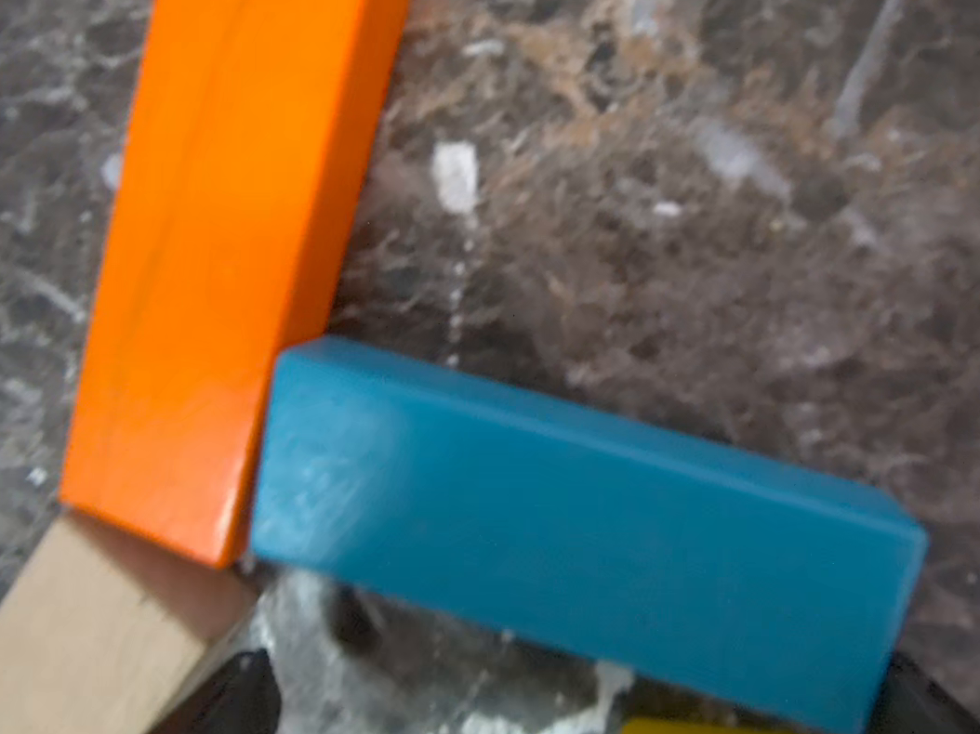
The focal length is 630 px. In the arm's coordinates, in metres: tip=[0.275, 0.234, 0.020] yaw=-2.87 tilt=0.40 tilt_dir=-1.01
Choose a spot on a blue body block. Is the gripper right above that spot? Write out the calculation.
Blue body block: pixel (602, 534)
Spot straight below the gripper: (572, 655)
Gap right in the picture: about 0.005 m
Gap up in the picture: about 0.027 m
Picture right, in the arm's axes = (cos(yaw), sin(yaw)) = (cos(-2.87), sin(-2.87)) = (-0.963, -0.268)
Picture up, in the arm's axes = (-sin(yaw), cos(yaw)) = (0.268, -0.963)
Move = gap right * picture right + gap up * picture up = 0.005 * (-0.963, -0.268) + 0.027 * (0.268, -0.963) = (0.002, -0.027) m
Goal = tip + move = (0.275, 0.234) + (0.002, -0.027) = (0.277, 0.207) m
Length of the move = sqrt(0.002^2 + (-0.027)^2) = 0.027 m
Lined up (within 0.02 m)? 0.027 >= 0.02, so no
